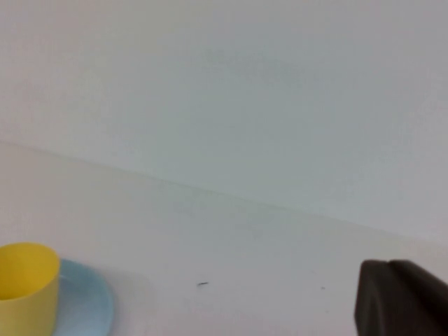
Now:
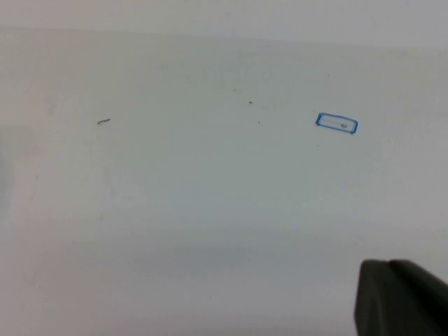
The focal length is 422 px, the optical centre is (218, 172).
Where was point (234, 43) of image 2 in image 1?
[332, 220]
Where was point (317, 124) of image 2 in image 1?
hidden
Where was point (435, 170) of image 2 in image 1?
out of view
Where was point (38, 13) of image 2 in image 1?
[182, 167]
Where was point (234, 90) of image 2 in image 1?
[325, 270]
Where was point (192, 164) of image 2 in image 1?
out of view
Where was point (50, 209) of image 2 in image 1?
out of view
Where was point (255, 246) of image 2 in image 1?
out of view
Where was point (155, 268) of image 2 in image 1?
out of view
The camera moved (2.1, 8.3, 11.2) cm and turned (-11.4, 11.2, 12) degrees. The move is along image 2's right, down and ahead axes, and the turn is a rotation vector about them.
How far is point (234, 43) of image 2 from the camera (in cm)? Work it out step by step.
Match in image 1: (332, 220)
Lens distortion: small
Without the rotation = (332, 220) rotated by (11.4, -11.2, -12) degrees = (246, 120)
Shift in y = 120 - 43 = 77 px
Pixels from centre = 120 - 172 = -52 px
Depth = (focal length * move down - pixels from centre * move ahead) / shift = (422 * 8.3 - (-52) * 11.2) / 77 = (3502.6 - (-582.4)) / 77 = 4085 / 77 = 53.1 cm
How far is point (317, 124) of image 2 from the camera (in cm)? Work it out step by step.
Match in image 1: hidden, so can't triangulate
Depth by eye: about 41.2 cm
